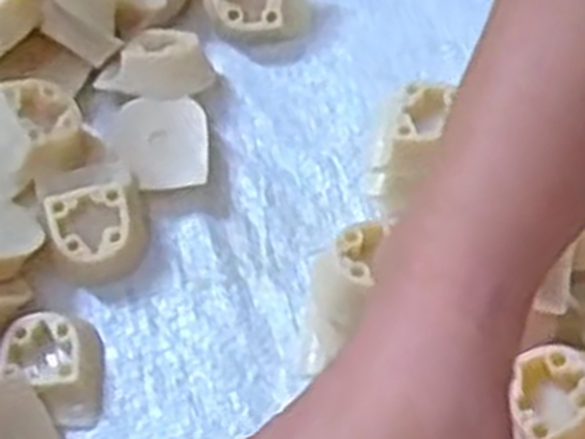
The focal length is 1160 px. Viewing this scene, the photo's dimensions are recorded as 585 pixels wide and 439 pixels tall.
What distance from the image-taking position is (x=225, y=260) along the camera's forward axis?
46.0 cm

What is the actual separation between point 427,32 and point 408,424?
28.1cm

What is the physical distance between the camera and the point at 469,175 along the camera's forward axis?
11.18 inches

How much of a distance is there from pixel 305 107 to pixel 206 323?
0.113 meters

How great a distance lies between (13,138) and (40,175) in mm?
18

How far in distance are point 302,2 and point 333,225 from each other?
0.114 metres

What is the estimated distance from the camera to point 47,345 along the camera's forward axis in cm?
43.5

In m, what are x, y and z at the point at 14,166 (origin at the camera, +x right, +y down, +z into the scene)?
(-0.107, -0.020, 0.450)

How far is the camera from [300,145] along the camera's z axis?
491 mm

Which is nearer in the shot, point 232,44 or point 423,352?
point 423,352

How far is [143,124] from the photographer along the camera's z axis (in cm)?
48.7

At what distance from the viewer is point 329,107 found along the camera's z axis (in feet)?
1.643

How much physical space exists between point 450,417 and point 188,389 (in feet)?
0.570

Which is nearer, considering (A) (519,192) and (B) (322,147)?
(A) (519,192)

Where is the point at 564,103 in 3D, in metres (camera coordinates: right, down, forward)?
(0.065, -0.028, 0.277)

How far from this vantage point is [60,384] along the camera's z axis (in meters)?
0.425

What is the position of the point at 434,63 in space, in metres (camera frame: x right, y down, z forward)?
(0.062, -0.068, 0.511)

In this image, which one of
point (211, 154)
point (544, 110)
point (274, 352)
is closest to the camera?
point (544, 110)

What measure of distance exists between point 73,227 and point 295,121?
0.355ft

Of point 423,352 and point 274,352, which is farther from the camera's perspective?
point 274,352

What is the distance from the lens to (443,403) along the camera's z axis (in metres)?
0.275

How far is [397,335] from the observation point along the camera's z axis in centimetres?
28.3

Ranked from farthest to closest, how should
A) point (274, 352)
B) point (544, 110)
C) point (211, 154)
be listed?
point (211, 154) > point (274, 352) > point (544, 110)
